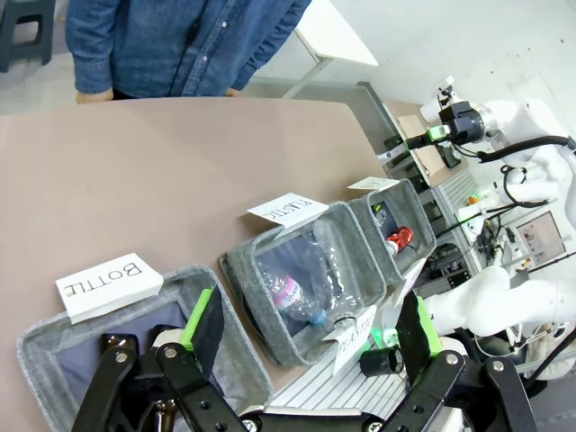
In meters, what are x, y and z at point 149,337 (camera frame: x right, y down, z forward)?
(-0.200, 0.169, 0.424)

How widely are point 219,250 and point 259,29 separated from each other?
464mm

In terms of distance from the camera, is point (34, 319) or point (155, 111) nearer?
point (34, 319)

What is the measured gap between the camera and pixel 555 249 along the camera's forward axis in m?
2.090

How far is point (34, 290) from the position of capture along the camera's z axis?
0.345 meters

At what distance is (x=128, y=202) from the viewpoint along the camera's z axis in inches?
19.19

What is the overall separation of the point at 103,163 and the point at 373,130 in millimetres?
3025

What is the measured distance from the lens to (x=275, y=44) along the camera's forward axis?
719 millimetres

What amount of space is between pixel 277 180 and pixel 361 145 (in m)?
0.427

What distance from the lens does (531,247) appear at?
2.198m

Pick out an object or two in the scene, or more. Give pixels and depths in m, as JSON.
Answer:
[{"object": "BOTTLE basket", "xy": [54, 346], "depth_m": 0.329}, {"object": "PLASTIC basket", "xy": [245, 274], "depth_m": 0.502}]

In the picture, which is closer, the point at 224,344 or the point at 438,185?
the point at 224,344

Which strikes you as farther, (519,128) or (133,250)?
(519,128)

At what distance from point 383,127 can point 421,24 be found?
1.215 meters

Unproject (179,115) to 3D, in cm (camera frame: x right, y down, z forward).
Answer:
(-22.0, -21.4, 61.7)

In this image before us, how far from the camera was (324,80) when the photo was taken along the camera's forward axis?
2.912m

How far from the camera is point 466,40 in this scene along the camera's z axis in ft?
7.957

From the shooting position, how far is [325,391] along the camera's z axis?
2.413 ft
